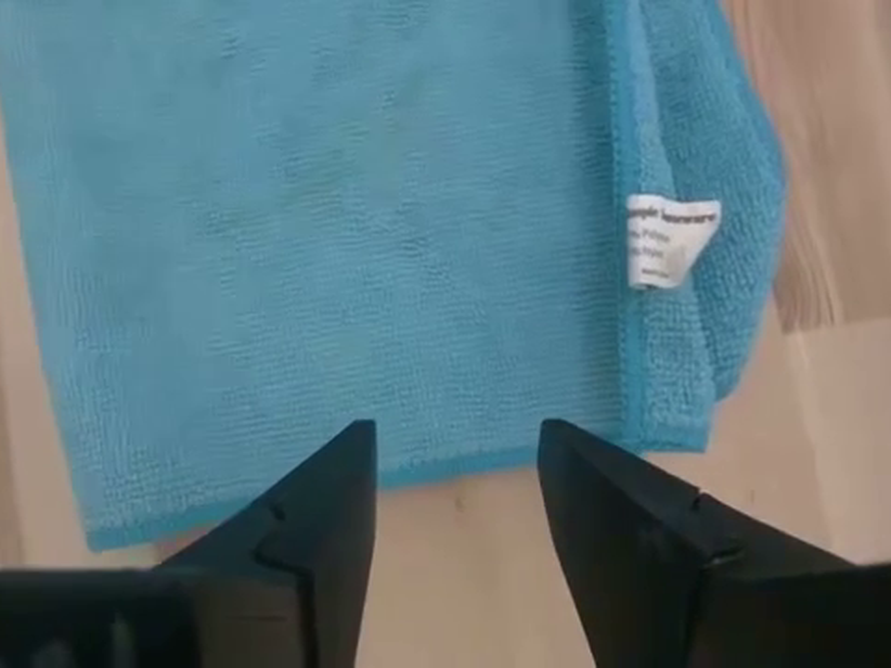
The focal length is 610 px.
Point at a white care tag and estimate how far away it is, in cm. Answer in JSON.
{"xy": [669, 236], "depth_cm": 15.0}
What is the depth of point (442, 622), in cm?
15.8
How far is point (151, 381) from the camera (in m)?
0.164
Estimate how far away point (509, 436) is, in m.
0.160
